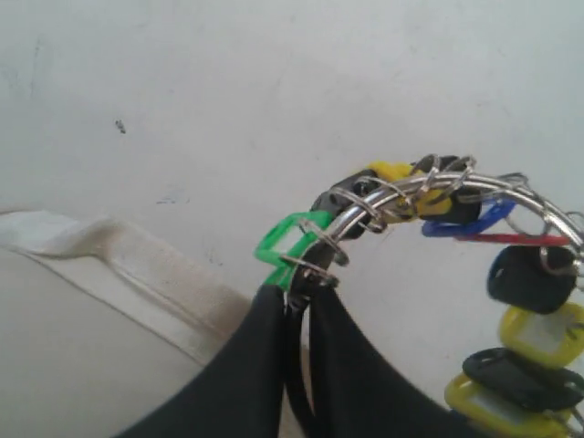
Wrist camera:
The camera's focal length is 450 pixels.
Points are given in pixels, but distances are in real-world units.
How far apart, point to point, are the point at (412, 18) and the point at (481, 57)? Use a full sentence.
Measured in 3D, the distance from the point at (412, 18) to the point at (481, 57) is 5.0 centimeters.

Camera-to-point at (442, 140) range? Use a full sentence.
The distance from the camera to the point at (442, 140) is 26.0 centimeters.

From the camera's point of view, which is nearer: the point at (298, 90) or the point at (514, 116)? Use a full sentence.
Of the two, the point at (298, 90) and the point at (514, 116), the one nearest the camera is the point at (298, 90).

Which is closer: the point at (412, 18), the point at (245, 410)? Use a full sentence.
Between the point at (412, 18) and the point at (245, 410), the one closer to the camera is the point at (245, 410).

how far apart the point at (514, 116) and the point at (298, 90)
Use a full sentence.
The vector from the point at (514, 116) to the point at (298, 90) has a length of 13.9 centimeters.

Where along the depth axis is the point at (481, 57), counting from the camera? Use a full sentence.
The distance between the lens and the point at (481, 57) is 28.3 centimeters.

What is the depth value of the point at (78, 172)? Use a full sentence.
From where the picture was taken, the point at (78, 172) is about 20.3 centimeters away.

